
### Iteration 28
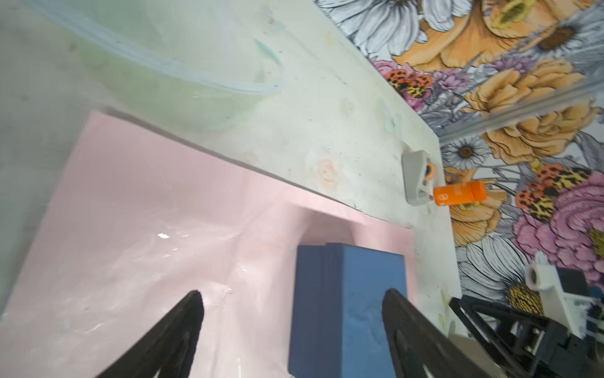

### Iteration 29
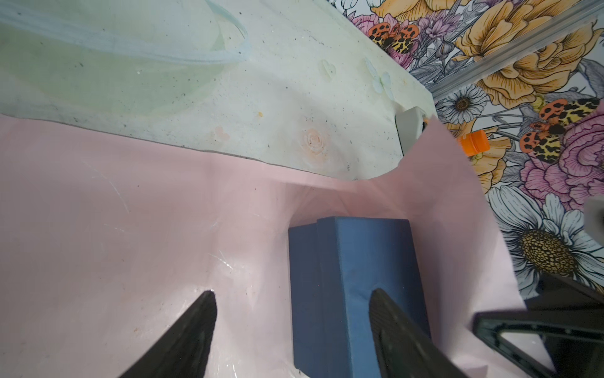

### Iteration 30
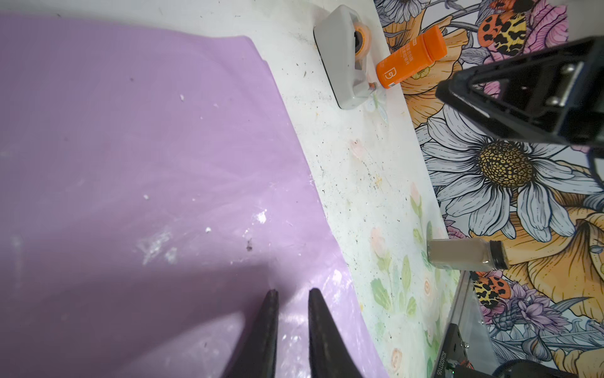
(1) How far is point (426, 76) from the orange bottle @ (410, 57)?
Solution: I'd say 20.4cm.
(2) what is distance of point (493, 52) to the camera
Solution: It's roughly 44.8cm from the lens.
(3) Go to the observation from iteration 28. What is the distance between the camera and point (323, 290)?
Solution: 21.8cm from the camera.
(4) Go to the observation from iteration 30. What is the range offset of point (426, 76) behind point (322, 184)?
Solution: Depth difference is 28.6cm.
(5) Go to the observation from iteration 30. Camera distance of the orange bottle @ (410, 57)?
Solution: Looks like 38.2cm.
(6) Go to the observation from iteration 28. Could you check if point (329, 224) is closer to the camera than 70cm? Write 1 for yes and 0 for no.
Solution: 1
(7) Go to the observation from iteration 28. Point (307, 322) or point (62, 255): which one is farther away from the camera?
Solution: point (307, 322)
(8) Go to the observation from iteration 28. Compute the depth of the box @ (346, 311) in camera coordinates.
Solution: Around 19.9cm.
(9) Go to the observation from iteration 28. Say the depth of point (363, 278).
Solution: I'd estimate 22.5cm.
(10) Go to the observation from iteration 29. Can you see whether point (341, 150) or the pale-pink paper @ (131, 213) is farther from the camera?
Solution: Point (341, 150) is farther.
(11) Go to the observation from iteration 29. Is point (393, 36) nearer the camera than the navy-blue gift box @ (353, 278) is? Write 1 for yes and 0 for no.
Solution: 0
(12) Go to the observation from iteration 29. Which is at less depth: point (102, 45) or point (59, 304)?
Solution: I'd say point (59, 304).
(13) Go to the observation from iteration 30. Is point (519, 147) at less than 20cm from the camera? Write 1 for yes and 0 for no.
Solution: 0
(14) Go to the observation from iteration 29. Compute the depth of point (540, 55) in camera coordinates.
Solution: 58.0cm.
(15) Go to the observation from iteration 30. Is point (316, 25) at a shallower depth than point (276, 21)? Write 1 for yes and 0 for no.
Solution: 0
